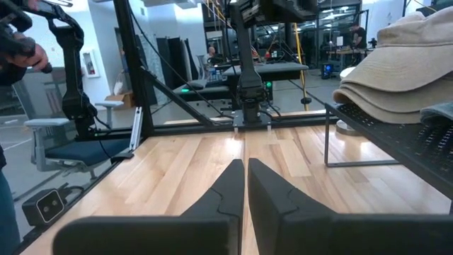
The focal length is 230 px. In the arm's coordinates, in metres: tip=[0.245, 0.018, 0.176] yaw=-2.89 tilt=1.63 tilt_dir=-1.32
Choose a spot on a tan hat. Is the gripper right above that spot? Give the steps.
Tan hat: at (409, 60)
Where the gripper would land: below the image
Error right in the image ≈ 0.256 m
Error up in the image ≈ 0.241 m
Image right, in the arm's axes = (cos(yaw), sin(yaw)) = (cos(-2.89), sin(-2.89)) = (-0.969, -0.249)
Image up, in the arm's axes = (-sin(yaw), cos(yaw)) = (0.249, -0.969)
Move = error right × image right + error up × image up = 0.256 × (-0.969, -0.249) + 0.241 × (0.249, -0.969) = (-0.188, -0.297) m
Target = tip + move = (0.245, 0.018) + (-0.188, -0.297) = (0.057, -0.279) m
Length of the move = √((-0.188)² + (-0.297)²) = 0.352 m
Lined up (within 0.02 m)? 0.352 ≥ 0.02, so no
